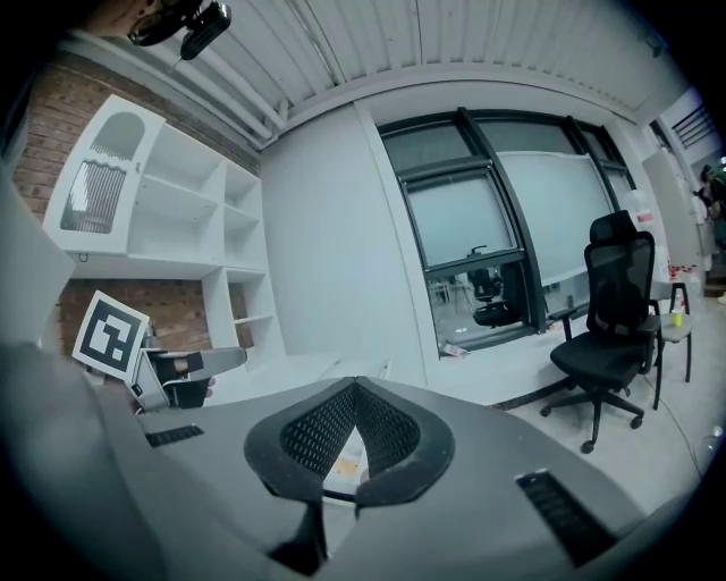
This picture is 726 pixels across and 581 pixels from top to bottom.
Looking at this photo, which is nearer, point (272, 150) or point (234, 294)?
point (234, 294)

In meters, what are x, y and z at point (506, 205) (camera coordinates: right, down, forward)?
(1.121, -0.660, 1.014)

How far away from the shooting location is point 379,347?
1036mm

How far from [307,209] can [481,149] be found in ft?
5.047

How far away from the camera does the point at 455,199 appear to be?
1.169 meters

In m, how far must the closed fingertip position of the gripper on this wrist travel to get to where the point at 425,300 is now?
0.932

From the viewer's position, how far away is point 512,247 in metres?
1.043

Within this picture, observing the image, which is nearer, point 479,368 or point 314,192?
point 479,368

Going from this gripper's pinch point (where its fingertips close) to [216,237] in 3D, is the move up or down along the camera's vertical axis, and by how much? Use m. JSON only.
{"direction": "up", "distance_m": 0.294}

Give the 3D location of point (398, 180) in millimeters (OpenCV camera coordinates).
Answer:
(286, -849, 1176)

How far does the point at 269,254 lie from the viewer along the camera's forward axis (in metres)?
1.213

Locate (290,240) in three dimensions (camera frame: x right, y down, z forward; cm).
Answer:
(-51.0, -37.0, 116.4)

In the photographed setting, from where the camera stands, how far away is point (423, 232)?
48.89 inches

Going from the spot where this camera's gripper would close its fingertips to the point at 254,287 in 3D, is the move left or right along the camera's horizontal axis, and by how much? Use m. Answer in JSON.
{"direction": "left", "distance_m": 0.598}

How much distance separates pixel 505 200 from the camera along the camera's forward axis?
1.005 meters

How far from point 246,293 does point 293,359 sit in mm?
471

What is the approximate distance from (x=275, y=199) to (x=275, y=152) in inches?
20.60

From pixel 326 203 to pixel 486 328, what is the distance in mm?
1556

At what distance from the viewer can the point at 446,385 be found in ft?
2.980

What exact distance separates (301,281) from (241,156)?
1237 mm

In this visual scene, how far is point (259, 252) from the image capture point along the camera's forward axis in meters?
0.870

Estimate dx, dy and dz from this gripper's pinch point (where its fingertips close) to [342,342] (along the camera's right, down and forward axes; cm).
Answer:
(-12.1, 28.0, 98.5)

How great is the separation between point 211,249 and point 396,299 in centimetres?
99.7

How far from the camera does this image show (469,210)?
3.766ft

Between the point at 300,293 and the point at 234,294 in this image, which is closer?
the point at 234,294
